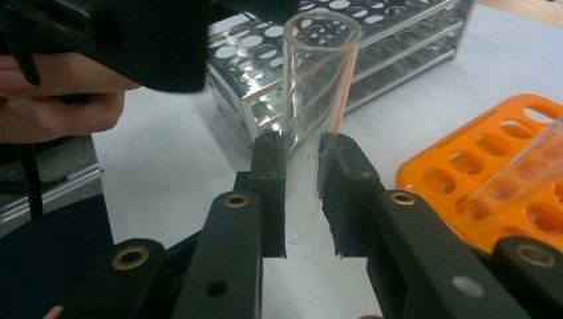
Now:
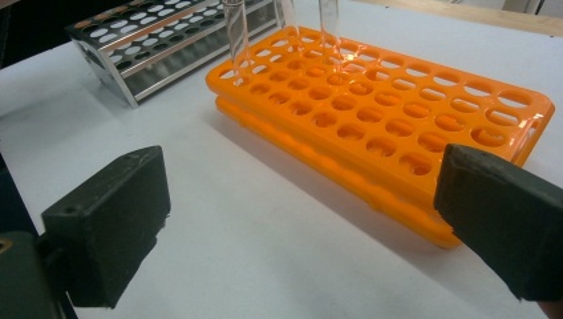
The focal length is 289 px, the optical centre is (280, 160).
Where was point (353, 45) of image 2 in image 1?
out of view
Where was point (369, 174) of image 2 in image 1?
out of view
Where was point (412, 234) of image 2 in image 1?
out of view
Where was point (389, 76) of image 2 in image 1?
out of view
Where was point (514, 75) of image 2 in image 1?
out of view
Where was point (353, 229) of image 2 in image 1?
out of view
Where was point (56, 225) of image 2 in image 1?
on the gripper
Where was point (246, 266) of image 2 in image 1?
out of view
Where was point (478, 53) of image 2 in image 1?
out of view
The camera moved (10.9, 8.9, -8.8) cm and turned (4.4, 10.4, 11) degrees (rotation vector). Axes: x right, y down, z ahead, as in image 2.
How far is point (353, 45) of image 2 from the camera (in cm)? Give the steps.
Match in image 1: out of view, so can't triangulate
Estimated depth ≈ 26.7 cm
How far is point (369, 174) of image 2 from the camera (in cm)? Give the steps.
Match in image 1: out of view, so can't triangulate
Estimated depth ≈ 17.6 cm
